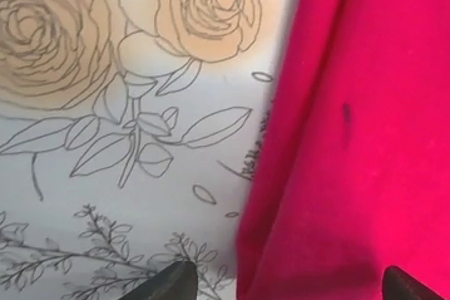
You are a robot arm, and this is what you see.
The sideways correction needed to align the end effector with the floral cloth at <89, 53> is 5 cm to the left.
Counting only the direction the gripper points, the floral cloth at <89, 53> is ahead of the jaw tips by 2 cm.
